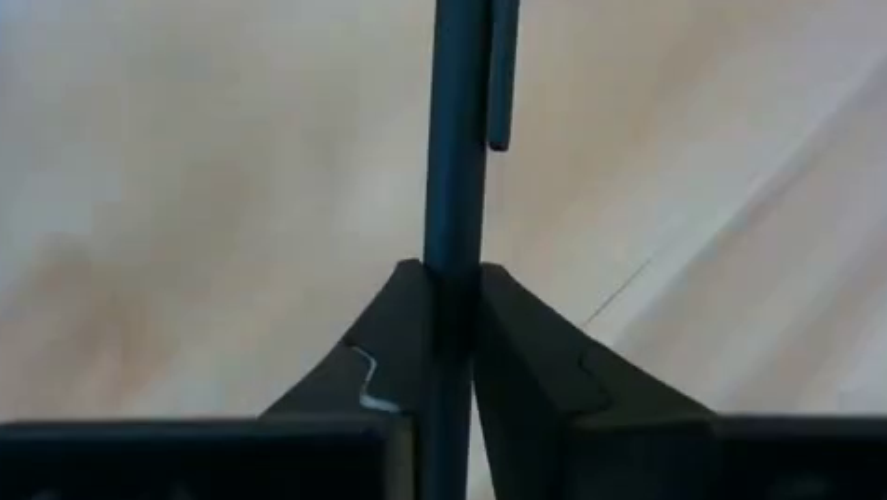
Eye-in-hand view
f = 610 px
side-to-side offset of the clip from fingertips
6 millimeters right
Distance from the end of the fingers to the dark pen, please.
[1] 41 millimeters [2] 70 millimeters
1
My hand camera: how far up or down to the clip from my aim?
[1] 44 millimeters up [2] 44 millimeters down
1
how far away is the clip from the camera in this shot
[1] 158 millimeters [2] 90 millimeters
2
